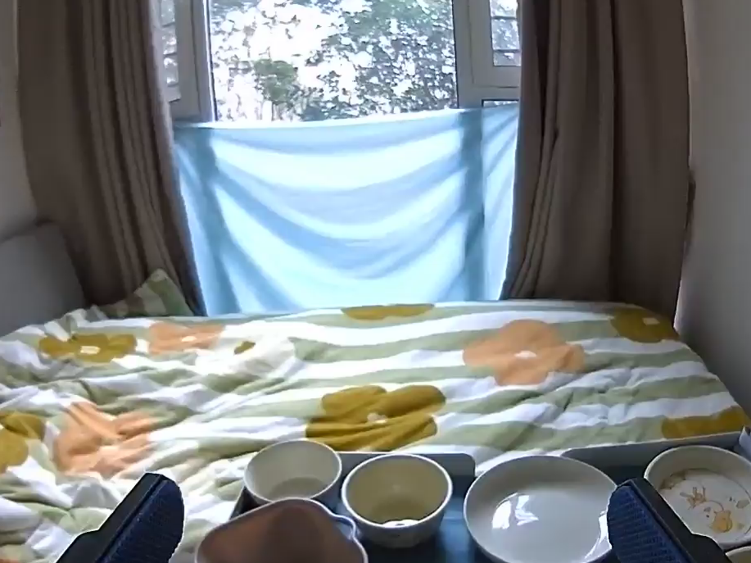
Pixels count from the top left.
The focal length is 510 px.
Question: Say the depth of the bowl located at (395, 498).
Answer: 54.4 centimetres.

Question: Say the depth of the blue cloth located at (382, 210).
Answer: 158.5 centimetres.

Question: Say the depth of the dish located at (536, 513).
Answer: 53.6 centimetres.

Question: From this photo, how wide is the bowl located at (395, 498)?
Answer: 11.5 centimetres.

